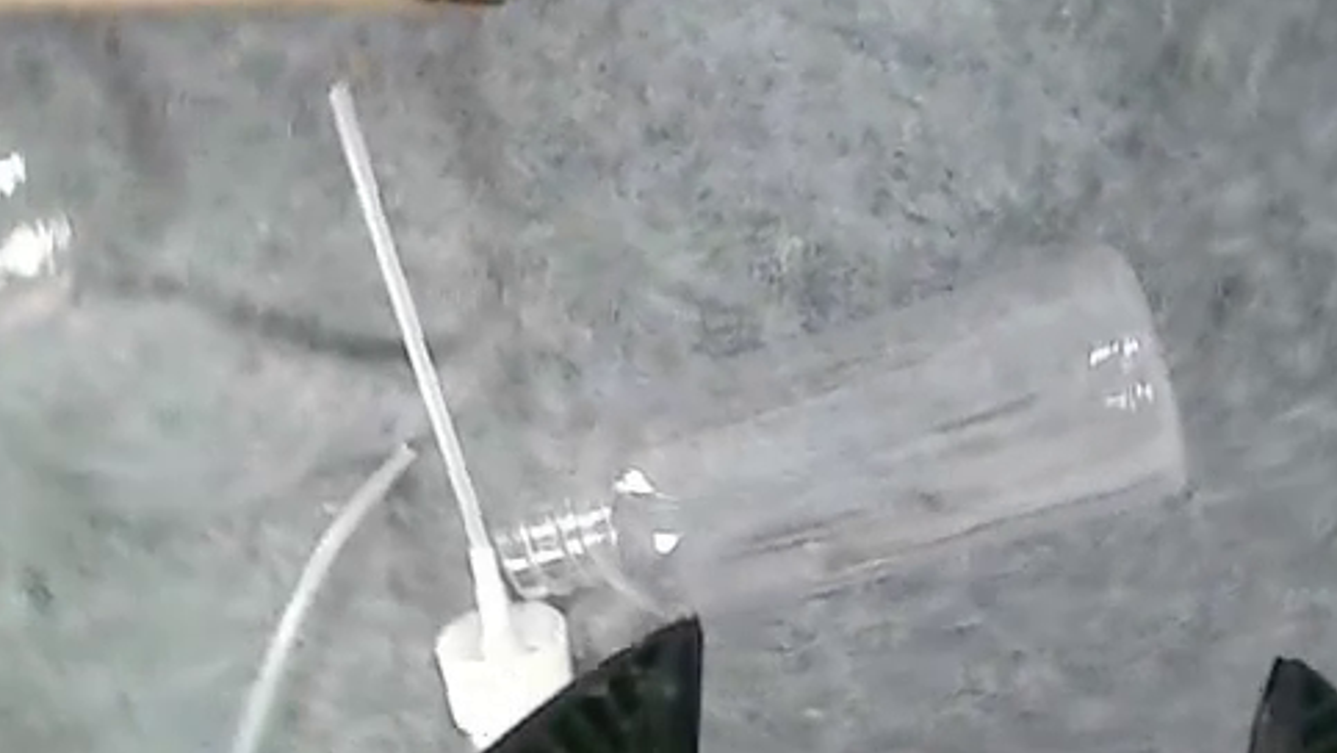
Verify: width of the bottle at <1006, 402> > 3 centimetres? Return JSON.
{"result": true}
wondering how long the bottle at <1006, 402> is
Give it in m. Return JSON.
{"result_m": 0.131}
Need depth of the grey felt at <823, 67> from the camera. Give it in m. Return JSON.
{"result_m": 0.214}
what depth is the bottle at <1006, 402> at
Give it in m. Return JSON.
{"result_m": 0.232}
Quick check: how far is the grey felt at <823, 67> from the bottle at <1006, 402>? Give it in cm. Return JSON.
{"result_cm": 6.8}
